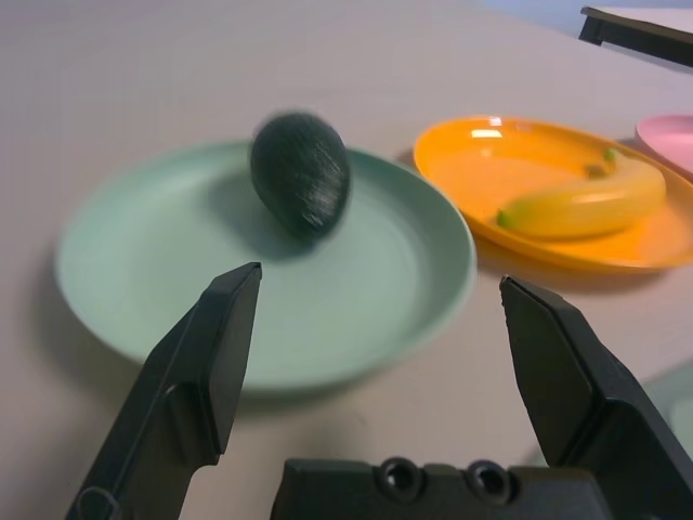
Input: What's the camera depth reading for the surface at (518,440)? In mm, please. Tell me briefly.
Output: About 159 mm.
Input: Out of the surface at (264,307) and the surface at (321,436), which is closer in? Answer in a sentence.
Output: It looks like the surface at (321,436) is nearer.
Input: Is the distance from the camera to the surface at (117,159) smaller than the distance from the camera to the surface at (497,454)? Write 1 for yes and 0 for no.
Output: 0
